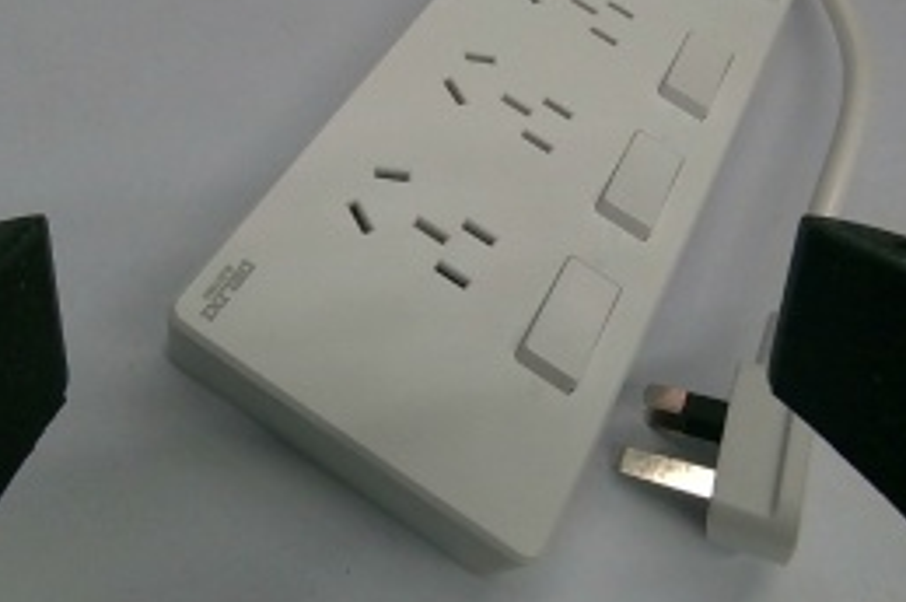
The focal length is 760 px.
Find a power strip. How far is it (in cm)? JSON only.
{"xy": [501, 194], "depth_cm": 17.5}
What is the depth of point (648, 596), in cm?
16.4
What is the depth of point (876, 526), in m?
0.181
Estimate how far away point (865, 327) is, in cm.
8.2
